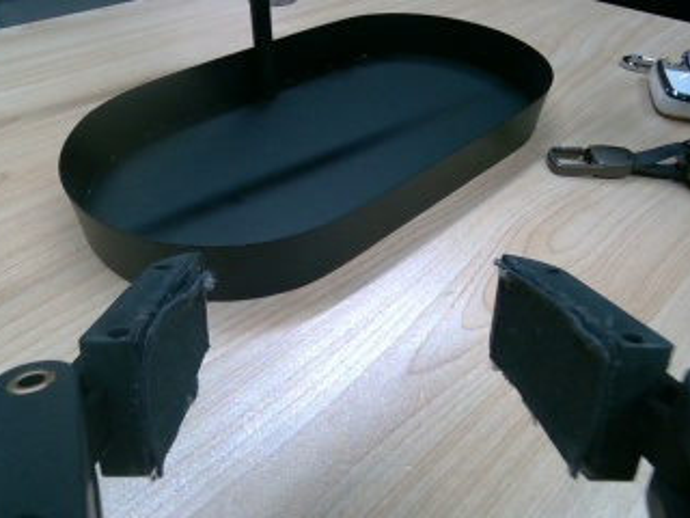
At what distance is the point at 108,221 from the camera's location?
211mm

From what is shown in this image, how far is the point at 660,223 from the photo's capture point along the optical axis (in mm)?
238

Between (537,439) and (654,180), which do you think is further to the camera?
(654,180)

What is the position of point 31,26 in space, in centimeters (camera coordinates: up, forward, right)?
(20.3, 38.5, -27.4)

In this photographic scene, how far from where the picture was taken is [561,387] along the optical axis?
0.263ft

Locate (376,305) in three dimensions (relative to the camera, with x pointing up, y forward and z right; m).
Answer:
(-0.019, 0.190, 0.012)

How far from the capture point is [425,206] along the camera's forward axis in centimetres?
23.0

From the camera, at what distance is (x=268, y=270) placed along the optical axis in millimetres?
179

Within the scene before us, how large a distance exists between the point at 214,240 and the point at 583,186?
0.633ft

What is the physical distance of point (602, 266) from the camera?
0.214 metres

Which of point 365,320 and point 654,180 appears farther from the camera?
point 654,180

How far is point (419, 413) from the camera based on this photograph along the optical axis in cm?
15.8

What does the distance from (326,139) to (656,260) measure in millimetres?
174

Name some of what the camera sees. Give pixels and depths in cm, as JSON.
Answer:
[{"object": "black oval tray", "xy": [173, 139], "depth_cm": 26.2}]

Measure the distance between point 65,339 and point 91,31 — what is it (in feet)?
1.099

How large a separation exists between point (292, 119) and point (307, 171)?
55 millimetres

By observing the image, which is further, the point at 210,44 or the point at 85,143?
the point at 210,44

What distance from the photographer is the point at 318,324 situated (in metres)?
0.181
